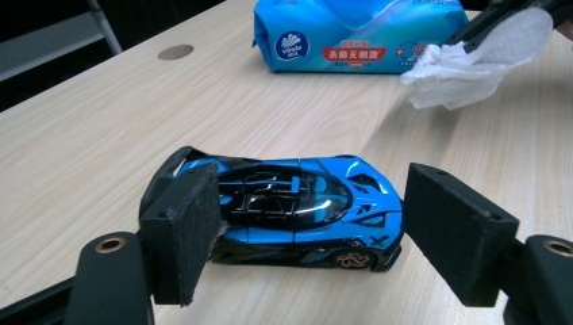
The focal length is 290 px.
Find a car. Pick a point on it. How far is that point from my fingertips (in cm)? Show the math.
Where the fingertips would meet: pixel (313, 179), depth ~ 11.2 cm
Car: pixel (311, 209), depth ~ 16.0 cm
Ahead = object depth - fingertip depth = 16.0 - 11.2 = 4.8 cm
Right of the fingertips ~ 0.4 cm
Down from the fingertips ~ 1.9 cm
Straight-line distance = sqrt(ahead**2 + right**2 + down**2) = sqrt(4.8**2 + 0.4**2 + 1.9**2) = 5.2 cm
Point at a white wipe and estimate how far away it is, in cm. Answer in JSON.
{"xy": [454, 77], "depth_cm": 18.7}
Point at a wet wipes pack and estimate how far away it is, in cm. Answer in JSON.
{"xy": [358, 37], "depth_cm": 27.5}
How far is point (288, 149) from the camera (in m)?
0.236
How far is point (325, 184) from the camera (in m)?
0.173
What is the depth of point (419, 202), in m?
0.094
